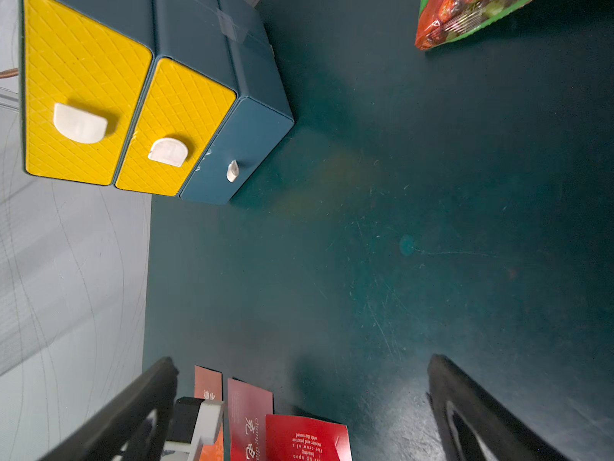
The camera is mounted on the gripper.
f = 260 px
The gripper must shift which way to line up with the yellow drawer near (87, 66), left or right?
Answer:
Horizontally, the yellow drawer near (87, 66) is offset from the gripper to the left.
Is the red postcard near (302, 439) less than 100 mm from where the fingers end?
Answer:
No
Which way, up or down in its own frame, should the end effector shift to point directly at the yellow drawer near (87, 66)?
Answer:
In gripper coordinates, the vertical direction toward the yellow drawer near (87, 66) is up.
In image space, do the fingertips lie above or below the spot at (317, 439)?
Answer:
The fingertips appear above the spot at (317, 439) in the image.
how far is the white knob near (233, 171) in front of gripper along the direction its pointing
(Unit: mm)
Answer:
Ignoring sideways offset, the white knob near (233, 171) is ahead of the fingertips along the approach axis by 251 mm.
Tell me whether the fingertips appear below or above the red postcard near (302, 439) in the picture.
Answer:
The fingertips appear above the red postcard near (302, 439) in the picture.
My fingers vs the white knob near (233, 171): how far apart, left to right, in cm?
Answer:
Measured sideways from the fingers, the position of the white knob near (233, 171) is 7.8 cm to the left.
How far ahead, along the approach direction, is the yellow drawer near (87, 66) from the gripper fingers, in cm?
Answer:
The axial distance from the jaws to the yellow drawer near (87, 66) is 15.3 cm.
